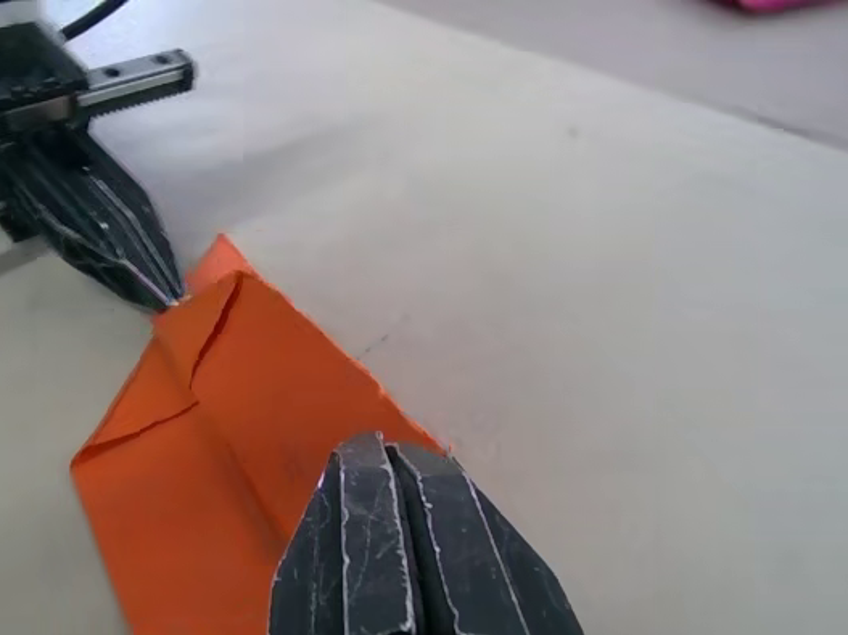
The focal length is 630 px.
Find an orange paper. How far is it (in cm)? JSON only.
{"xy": [197, 473], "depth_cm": 14.9}
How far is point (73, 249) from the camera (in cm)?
18.7
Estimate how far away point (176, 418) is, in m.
0.161
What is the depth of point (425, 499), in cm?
7.3
